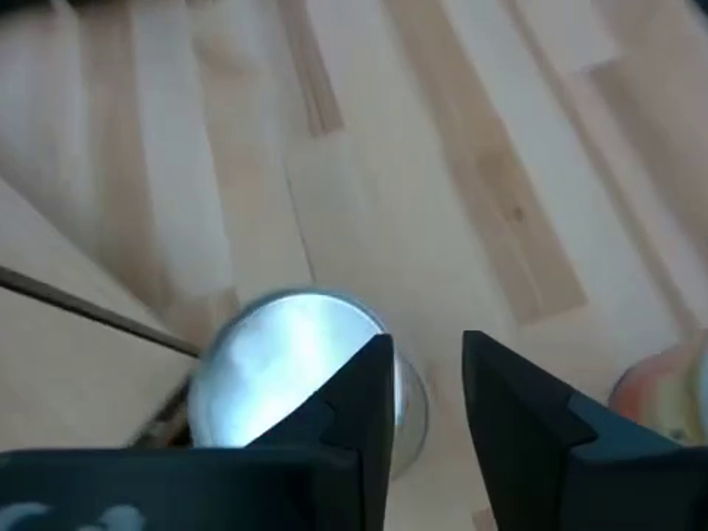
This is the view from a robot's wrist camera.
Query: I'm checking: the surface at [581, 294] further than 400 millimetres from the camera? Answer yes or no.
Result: No.
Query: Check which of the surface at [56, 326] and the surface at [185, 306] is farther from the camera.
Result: The surface at [185, 306].
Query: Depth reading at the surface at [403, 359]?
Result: 238 millimetres.
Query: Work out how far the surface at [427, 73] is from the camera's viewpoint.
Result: 302 millimetres.
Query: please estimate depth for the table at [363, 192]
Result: 279 millimetres.
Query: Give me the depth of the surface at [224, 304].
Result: 269 millimetres.
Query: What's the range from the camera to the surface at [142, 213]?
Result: 302 millimetres.
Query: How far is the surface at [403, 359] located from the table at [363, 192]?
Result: 100 millimetres.
